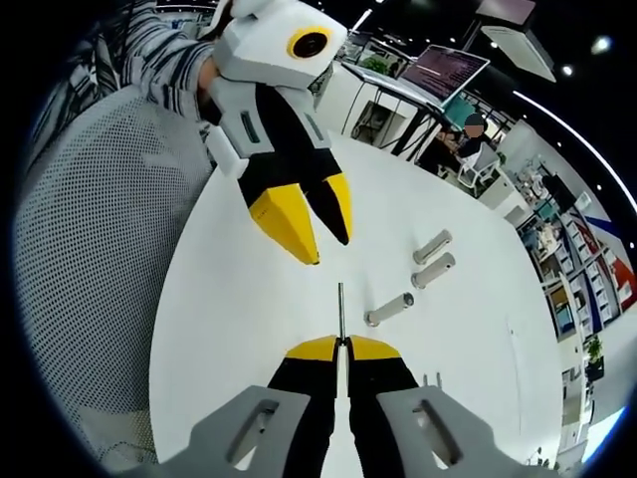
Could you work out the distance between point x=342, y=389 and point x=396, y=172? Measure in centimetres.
About 43.2 cm
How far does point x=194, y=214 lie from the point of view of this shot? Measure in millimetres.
About 200 mm
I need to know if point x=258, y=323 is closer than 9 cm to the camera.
No
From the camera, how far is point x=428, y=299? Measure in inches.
About 10.2 in
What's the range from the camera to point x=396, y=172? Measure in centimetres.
About 44.3 cm
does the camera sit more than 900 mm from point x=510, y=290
No
